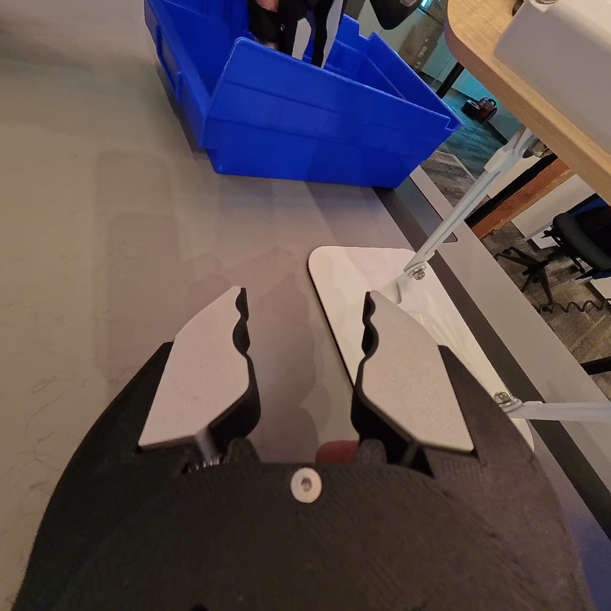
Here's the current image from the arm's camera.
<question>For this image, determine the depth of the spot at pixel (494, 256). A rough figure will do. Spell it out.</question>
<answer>Ninety inches</answer>
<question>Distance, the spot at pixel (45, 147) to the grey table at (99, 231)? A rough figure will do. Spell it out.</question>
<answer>Three inches</answer>
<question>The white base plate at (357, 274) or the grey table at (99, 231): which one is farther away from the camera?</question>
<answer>The white base plate</answer>
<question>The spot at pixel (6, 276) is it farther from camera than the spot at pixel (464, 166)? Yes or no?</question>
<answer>No</answer>
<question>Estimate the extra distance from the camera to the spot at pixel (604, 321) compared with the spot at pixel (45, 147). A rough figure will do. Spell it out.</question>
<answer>One hundred five inches</answer>
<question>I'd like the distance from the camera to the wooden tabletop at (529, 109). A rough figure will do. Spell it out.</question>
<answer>Four inches</answer>
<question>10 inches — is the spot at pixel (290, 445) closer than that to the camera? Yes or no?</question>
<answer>Yes</answer>
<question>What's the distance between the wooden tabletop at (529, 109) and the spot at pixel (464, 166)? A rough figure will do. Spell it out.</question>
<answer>One hundred seventy-seven inches</answer>
